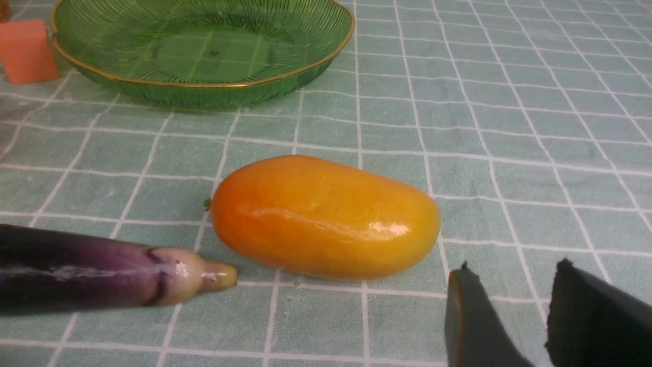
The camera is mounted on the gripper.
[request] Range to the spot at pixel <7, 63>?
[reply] 35.4 cm
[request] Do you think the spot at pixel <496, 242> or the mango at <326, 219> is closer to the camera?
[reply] the mango at <326, 219>
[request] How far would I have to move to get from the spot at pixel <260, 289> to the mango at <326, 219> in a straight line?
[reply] 6.2 cm
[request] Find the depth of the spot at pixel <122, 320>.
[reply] 22.5 cm
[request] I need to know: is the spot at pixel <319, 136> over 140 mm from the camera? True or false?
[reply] true
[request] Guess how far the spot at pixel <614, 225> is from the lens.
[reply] 29.9 cm
